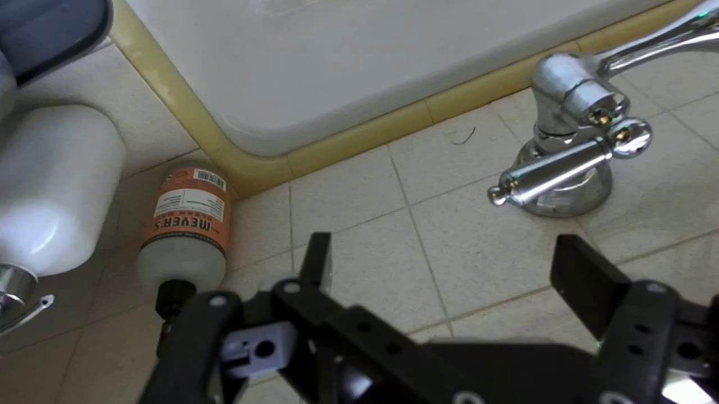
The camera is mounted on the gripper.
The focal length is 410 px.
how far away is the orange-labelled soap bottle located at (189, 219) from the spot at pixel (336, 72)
~8 inches
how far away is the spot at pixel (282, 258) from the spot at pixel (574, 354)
~12 inches
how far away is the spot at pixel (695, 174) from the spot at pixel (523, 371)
~11 inches
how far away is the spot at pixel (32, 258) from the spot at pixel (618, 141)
~14 inches
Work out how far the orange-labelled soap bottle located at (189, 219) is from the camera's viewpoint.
~13 inches
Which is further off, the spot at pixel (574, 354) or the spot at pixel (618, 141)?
the spot at pixel (618, 141)
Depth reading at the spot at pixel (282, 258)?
~14 inches
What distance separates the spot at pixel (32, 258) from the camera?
~10 inches
